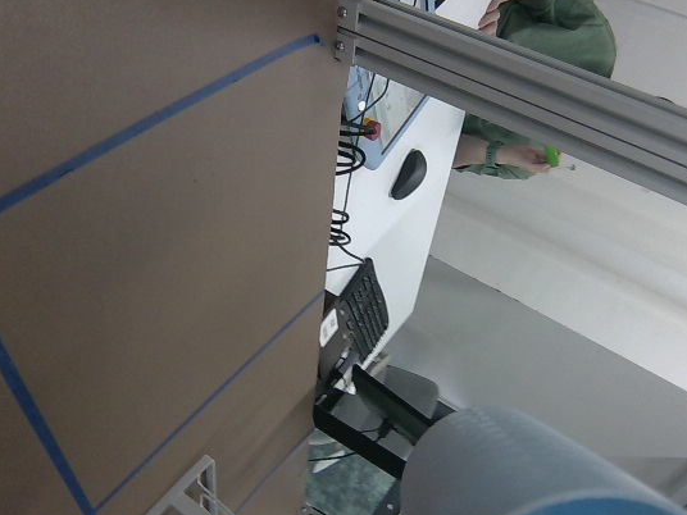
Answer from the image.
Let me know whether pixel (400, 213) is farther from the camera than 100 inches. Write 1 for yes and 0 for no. 0
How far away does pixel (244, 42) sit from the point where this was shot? ~0.465 meters
